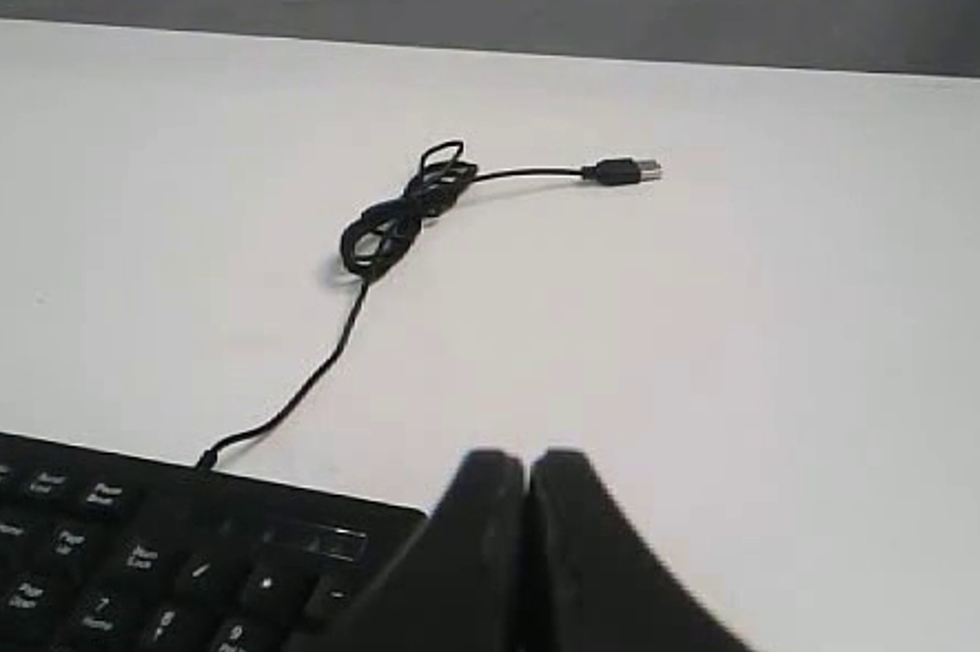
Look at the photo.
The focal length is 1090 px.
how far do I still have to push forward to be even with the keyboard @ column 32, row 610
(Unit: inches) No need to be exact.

6 in along the approach axis.

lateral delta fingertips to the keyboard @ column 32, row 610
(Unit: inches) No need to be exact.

Just about 5 in to the left.

